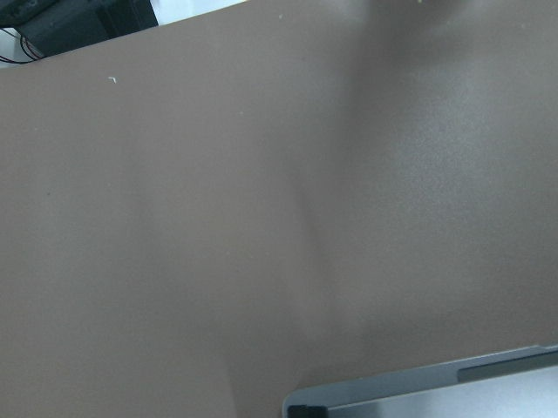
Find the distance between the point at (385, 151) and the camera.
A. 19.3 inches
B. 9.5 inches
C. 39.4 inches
B.

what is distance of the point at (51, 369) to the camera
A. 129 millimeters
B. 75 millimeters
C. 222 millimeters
C.

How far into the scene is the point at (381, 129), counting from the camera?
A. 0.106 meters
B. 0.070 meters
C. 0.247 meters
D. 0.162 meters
C.

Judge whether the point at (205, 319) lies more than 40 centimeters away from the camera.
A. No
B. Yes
A.

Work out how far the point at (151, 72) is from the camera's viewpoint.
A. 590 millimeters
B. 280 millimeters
B.

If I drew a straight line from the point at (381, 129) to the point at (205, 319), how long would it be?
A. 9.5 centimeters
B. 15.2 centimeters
B.

